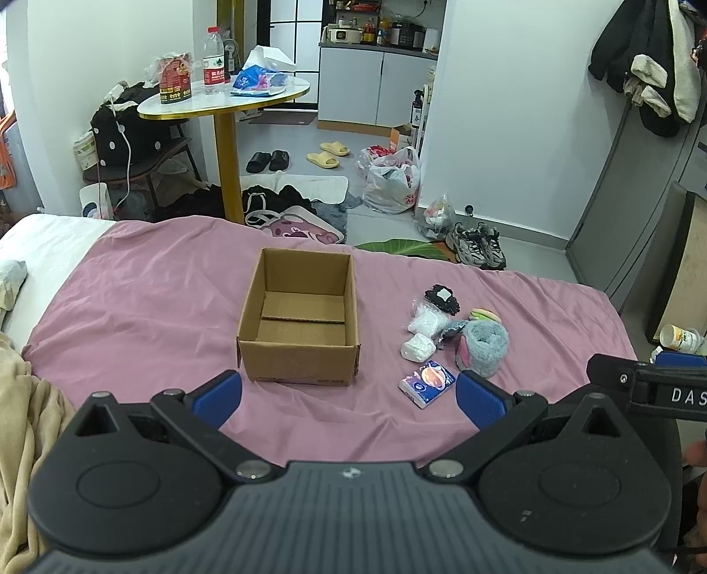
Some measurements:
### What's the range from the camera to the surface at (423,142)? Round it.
Roughly 1.50 metres

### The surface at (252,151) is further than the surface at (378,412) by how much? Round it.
Roughly 1.64 metres

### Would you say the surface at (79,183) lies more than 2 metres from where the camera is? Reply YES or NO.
NO

